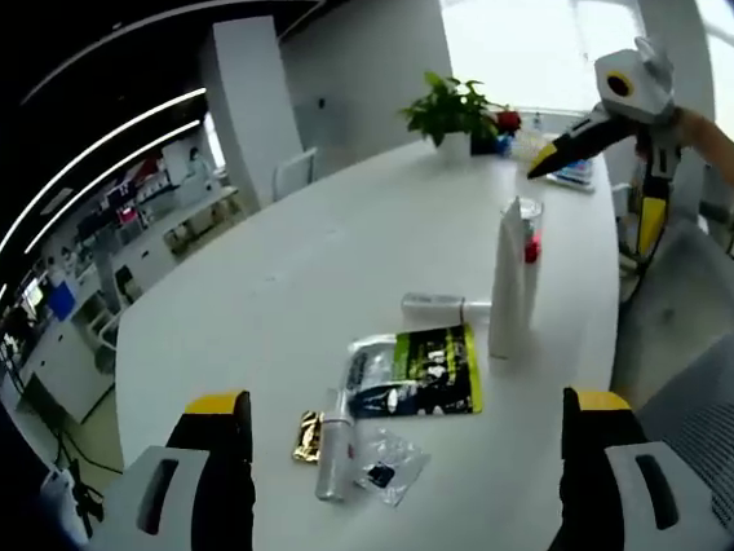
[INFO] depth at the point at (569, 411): 7.3 cm
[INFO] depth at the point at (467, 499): 16.5 cm
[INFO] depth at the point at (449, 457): 20.5 cm
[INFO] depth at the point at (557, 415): 19.4 cm
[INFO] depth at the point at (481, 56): 153.7 cm
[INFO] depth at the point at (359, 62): 214.1 cm
